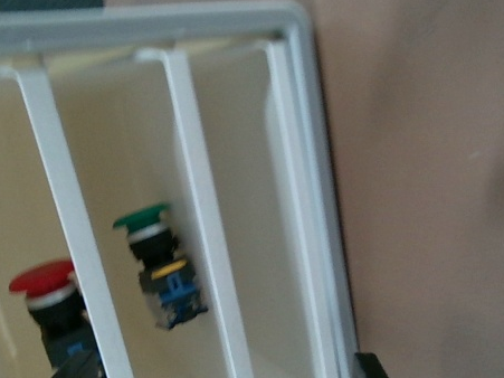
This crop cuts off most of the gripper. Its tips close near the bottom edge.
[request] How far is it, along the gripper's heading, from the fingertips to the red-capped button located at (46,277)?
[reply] 8.7 cm
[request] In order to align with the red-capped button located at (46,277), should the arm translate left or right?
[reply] left
